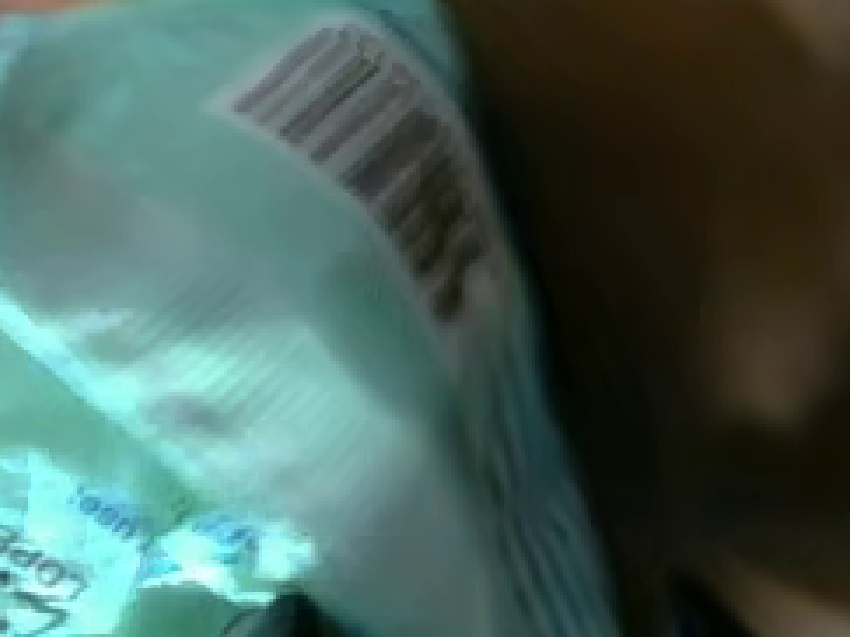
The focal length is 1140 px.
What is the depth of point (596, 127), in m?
0.085
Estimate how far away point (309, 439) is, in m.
0.077
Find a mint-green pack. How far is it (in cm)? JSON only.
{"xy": [5, 498], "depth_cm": 8.3}
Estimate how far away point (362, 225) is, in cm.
8.1
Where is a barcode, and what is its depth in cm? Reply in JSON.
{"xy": [341, 103], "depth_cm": 8.4}
